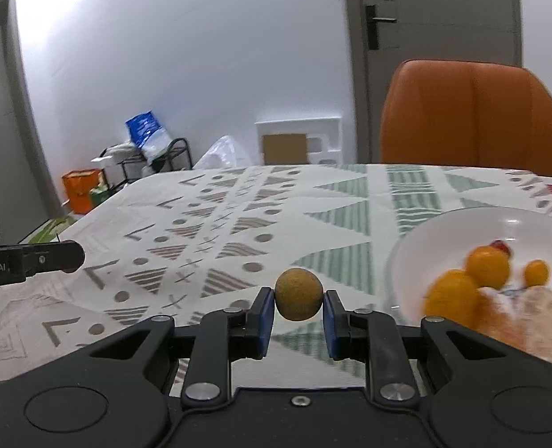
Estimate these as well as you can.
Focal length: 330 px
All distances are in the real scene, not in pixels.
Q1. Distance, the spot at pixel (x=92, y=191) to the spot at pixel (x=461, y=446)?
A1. It comes to 97.0 inches.

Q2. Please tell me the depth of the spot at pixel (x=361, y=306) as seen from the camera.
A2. Roughly 9.5 inches.

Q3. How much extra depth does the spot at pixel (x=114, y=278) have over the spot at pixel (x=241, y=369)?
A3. 4.2 inches behind.

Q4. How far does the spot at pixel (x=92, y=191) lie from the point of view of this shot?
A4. Roughly 82.4 inches from the viewpoint.

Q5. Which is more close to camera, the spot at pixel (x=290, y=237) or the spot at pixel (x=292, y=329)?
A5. The spot at pixel (x=292, y=329) sits closer.

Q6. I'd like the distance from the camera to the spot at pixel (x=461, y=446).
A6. Close to 1.5 inches.

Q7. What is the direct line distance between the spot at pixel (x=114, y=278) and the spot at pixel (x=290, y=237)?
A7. ~7.5 inches

